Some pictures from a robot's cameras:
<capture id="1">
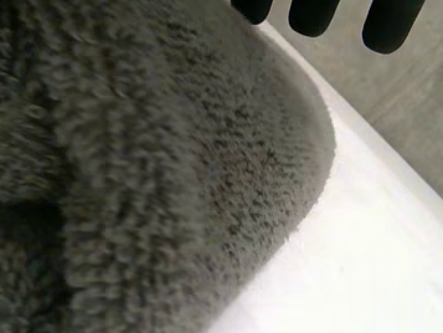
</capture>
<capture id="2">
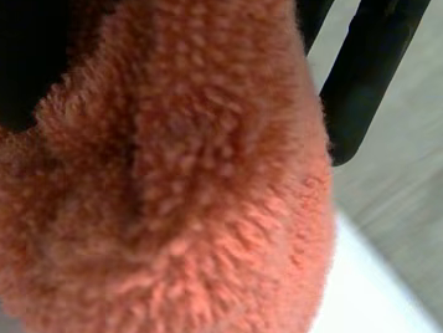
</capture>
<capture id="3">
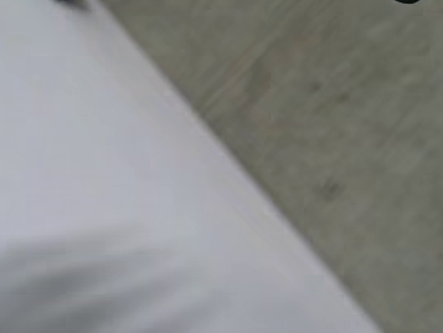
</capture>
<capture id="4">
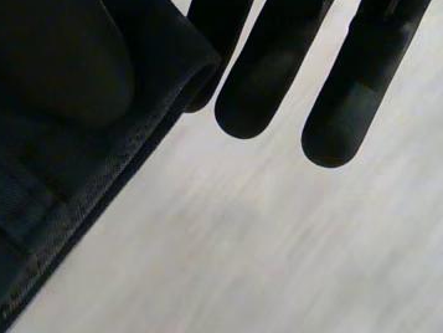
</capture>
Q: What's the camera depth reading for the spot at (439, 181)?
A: 63.8cm
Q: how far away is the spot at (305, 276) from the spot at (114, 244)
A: 21.4cm
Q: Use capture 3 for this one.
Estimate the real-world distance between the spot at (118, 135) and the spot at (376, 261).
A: 36.6cm
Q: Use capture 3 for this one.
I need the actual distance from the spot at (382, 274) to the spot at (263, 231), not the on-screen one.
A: 17.0cm
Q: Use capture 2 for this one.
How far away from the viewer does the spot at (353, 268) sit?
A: 45.2cm
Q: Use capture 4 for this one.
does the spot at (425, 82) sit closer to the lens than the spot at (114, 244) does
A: No
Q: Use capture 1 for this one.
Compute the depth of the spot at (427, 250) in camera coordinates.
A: 36.6cm
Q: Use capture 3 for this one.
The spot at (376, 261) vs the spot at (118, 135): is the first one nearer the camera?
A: No
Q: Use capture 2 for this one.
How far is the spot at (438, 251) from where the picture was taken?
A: 57.8cm
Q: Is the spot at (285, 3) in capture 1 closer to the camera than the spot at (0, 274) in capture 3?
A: No
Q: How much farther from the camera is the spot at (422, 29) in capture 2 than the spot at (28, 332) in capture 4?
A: 15.6cm
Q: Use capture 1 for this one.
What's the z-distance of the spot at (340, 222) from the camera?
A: 27.9cm
